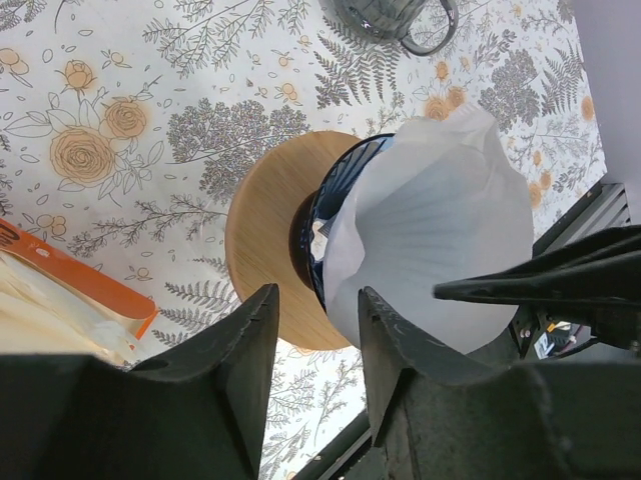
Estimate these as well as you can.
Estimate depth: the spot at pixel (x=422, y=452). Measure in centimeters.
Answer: 6.3
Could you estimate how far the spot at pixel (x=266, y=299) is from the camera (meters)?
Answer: 0.124
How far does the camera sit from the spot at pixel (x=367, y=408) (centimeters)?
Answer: 41.7
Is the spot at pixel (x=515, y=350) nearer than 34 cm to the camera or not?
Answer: no
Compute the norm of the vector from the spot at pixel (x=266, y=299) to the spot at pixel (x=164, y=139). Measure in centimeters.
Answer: 22.9
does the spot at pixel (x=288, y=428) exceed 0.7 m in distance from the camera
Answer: no
